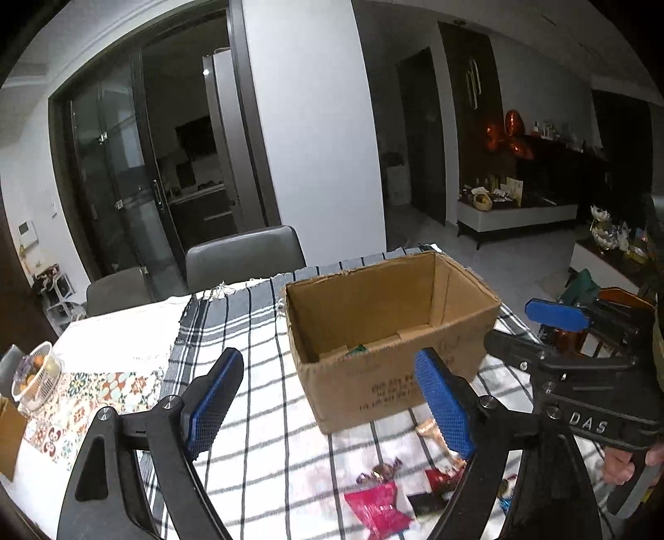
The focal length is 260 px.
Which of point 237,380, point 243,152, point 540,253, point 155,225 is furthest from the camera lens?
point 540,253

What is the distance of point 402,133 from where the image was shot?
301.0 centimetres

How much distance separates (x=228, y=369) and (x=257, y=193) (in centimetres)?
140.8

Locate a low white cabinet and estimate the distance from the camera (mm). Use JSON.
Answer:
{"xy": [519, 216], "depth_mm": 1946}

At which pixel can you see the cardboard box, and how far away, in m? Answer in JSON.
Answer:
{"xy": [390, 332], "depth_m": 0.414}

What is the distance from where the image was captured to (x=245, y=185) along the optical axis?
54.43 inches

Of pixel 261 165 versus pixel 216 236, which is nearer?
pixel 261 165

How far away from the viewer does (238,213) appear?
1.560 metres

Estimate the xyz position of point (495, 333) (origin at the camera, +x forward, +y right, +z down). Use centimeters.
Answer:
(13.3, 10.4, 3.2)

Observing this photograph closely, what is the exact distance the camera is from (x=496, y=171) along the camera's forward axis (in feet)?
6.659

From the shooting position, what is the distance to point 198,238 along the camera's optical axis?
10.238 ft

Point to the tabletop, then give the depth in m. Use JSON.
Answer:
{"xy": [257, 415], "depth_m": 0.328}

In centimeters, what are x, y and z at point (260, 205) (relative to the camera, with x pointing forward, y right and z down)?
(138.7, -39.6, -44.2)

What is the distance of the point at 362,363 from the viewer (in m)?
0.221

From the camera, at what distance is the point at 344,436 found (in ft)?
0.939

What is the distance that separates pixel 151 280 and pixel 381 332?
1764 millimetres

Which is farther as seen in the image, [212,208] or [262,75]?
[212,208]

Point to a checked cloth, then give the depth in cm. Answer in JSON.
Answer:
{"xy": [249, 315], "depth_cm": 54.6}

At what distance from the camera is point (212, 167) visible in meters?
3.021

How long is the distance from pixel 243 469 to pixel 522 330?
1.651 feet

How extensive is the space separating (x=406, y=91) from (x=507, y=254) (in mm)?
2338
